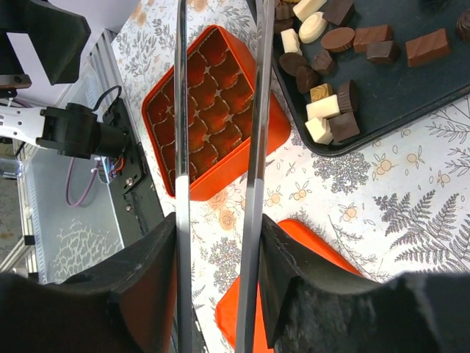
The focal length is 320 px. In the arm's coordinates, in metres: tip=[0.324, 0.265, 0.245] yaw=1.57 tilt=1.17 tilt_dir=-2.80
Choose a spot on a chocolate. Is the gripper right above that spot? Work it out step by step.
Chocolate: at (428, 48)
Where the gripper would land: (365, 227)
Offset right in the picture ≈ 0.076 m
Offset up in the picture ≈ 0.165 m
Picture right, in the arm's axes = (cos(yaw), sin(yaw)) = (cos(1.57), sin(1.57)) = (0.001, 1.000)
Picture up, in the arm's axes = (-sin(yaw), cos(yaw)) = (-1.000, 0.001)
Move = offset right × picture right + offset up × picture up = 0.076 × (0.001, 1.000) + 0.165 × (-1.000, 0.001) = (-0.165, 0.076) m
New position = tip + move = (0.324, 0.265) + (-0.165, 0.076) = (0.159, 0.341) m
Distance to move = √((-0.165)² + 0.076²) = 0.182 m
Lined up (within 0.02 m)? 0.182 ≥ 0.02, so no
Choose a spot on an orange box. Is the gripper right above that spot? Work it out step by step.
Orange box: at (220, 84)
Where the gripper would land: (365, 227)
Offset right in the picture ≈ -0.159 m
Offset up in the picture ≈ 0.194 m
Picture right, in the arm's axes = (cos(yaw), sin(yaw)) = (cos(1.57), sin(1.57)) = (0.001, 1.000)
Picture up, in the arm's axes = (-sin(yaw), cos(yaw)) = (-1.000, 0.001)
Move = offset right × picture right + offset up × picture up = -0.159 × (0.001, 1.000) + 0.194 × (-1.000, 0.001) = (-0.194, -0.159) m
New position = tip + move = (0.324, 0.265) + (-0.194, -0.159) = (0.130, 0.106) m
Distance to move = √((-0.194)² + (-0.159)²) = 0.251 m
Lined up (within 0.02 m)? 0.251 ≥ 0.02, so no
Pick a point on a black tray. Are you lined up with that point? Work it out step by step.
Black tray: at (404, 92)
Where the gripper would land: (365, 227)
Offset right in the picture ≈ 0.050 m
Offset up in the picture ≈ 0.134 m
Picture right, in the arm's axes = (cos(yaw), sin(yaw)) = (cos(1.57), sin(1.57)) = (0.001, 1.000)
Picture up, in the arm's axes = (-sin(yaw), cos(yaw)) = (-1.000, 0.001)
Move = offset right × picture right + offset up × picture up = 0.050 × (0.001, 1.000) + 0.134 × (-1.000, 0.001) = (-0.134, 0.050) m
New position = tip + move = (0.324, 0.265) + (-0.134, 0.050) = (0.190, 0.315) m
Distance to move = √((-0.134)² + 0.050²) = 0.143 m
Lined up (within 0.02 m)? 0.143 ≥ 0.02, so no
